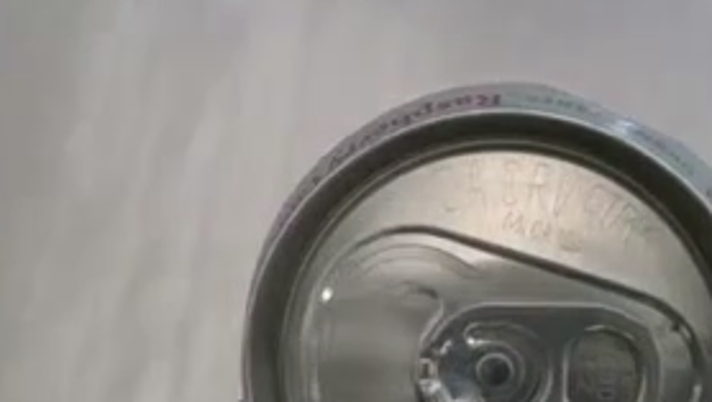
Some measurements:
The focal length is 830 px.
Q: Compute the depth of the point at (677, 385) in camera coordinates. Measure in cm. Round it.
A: About 8 cm
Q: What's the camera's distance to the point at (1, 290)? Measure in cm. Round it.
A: About 23 cm
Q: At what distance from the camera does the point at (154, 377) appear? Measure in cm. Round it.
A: About 22 cm
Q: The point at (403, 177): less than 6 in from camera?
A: Yes
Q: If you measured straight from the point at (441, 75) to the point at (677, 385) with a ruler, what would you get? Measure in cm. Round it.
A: About 18 cm
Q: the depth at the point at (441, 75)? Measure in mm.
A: About 252 mm
